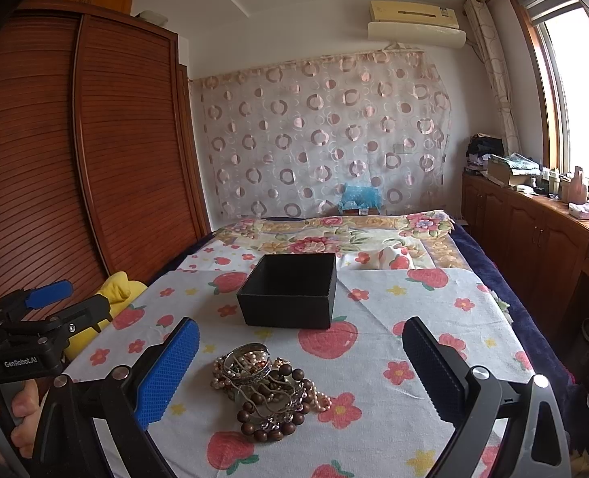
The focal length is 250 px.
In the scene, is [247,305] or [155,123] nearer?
[247,305]

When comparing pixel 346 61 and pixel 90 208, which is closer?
pixel 90 208

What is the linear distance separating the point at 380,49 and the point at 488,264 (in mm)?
1910

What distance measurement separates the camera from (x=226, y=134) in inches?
83.92

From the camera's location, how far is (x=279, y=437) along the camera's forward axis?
0.175 meters

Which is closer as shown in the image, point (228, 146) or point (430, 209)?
point (430, 209)

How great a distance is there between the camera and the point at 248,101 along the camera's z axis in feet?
6.495

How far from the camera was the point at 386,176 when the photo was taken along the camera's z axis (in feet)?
6.597

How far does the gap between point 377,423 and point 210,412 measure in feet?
0.574

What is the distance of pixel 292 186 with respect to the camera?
221.0 cm

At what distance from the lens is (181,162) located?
1.293m

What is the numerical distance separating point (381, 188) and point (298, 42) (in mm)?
1546

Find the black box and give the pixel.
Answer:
[289, 292]

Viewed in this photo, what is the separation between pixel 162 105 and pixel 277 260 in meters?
1.217

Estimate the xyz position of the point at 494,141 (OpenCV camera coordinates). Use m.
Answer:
(1.625, -0.827, 1.430)

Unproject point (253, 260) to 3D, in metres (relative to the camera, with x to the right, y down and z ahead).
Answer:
(-0.197, 0.100, 1.176)

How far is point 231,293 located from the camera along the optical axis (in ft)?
1.438

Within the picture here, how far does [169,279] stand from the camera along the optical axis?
521 millimetres

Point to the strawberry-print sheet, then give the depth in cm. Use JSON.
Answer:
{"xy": [384, 443], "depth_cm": 15.6}
